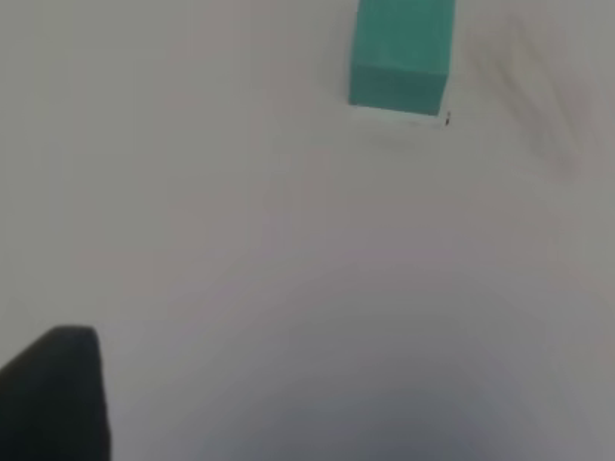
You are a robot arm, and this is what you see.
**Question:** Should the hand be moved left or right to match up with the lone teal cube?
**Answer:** I'm going with right.

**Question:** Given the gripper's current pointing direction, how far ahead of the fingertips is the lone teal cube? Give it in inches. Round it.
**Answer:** About 10 in along the axis.

